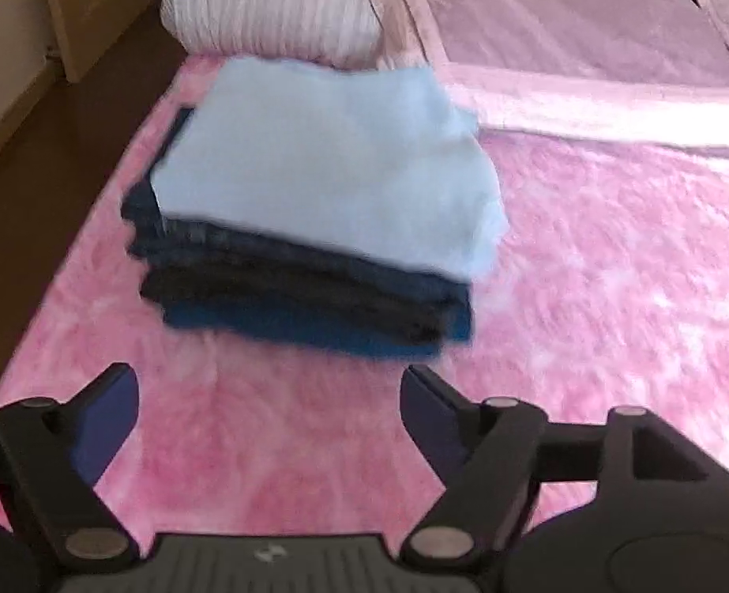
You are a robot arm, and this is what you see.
pixel of the pink floral bedspread: (637, 296)
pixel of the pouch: Not in frame.
light blue folded garment in view: 1.
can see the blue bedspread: 0.
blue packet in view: 0.
